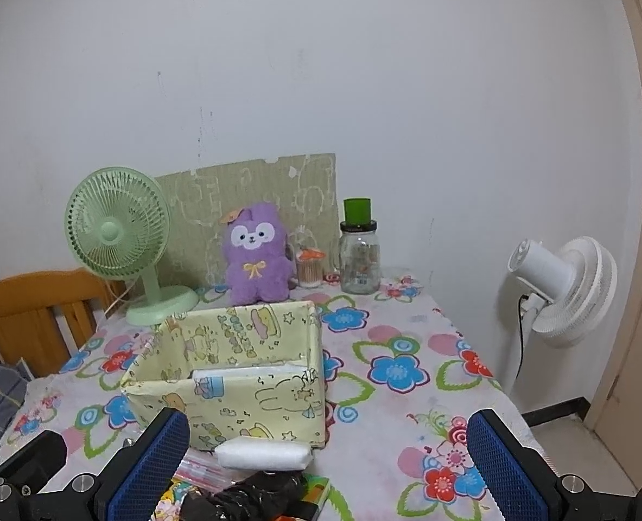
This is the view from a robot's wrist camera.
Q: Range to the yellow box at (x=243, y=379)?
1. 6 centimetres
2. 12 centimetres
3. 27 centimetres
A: 3
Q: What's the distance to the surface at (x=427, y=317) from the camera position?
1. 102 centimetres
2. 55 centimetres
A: 2
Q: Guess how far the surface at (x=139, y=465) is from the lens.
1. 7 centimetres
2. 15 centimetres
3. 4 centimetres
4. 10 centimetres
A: 1
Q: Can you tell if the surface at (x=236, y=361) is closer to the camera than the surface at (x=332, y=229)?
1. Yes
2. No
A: 1
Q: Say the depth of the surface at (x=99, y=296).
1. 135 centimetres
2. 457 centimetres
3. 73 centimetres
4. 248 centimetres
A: 3
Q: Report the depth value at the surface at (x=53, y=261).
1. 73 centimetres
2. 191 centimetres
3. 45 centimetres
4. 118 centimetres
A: 1
